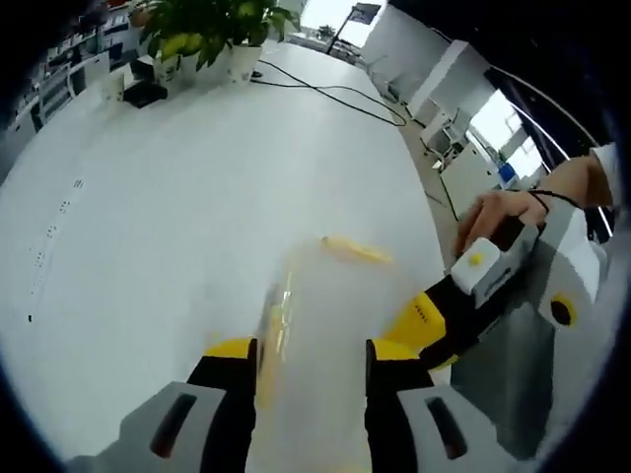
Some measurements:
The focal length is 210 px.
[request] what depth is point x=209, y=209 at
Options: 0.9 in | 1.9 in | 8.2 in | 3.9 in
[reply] 8.2 in
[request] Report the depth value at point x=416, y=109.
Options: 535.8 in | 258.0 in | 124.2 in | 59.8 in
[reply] 124.2 in
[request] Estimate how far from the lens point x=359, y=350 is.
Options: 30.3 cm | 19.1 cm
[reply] 19.1 cm
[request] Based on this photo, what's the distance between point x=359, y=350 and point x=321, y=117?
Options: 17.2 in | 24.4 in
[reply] 17.2 in
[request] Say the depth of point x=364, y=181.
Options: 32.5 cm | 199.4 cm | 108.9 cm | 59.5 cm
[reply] 32.5 cm
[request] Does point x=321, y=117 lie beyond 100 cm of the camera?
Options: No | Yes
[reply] No
